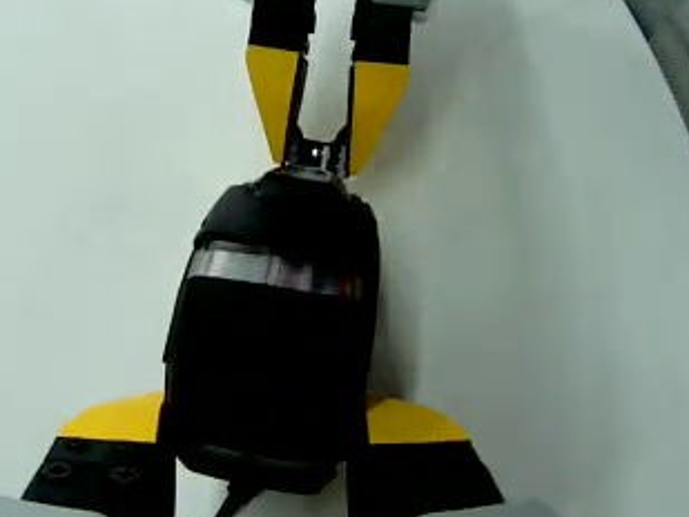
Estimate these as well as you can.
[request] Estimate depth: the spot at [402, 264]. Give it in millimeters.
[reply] Approximately 192 mm
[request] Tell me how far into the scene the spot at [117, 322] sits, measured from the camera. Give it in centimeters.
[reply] Approximately 17.4 cm
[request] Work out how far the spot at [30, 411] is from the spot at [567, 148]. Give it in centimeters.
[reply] Approximately 27.7 cm
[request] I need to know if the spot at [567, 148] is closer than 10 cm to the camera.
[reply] No
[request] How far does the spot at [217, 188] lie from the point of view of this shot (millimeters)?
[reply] Approximately 203 mm
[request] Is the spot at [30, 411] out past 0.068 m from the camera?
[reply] Yes
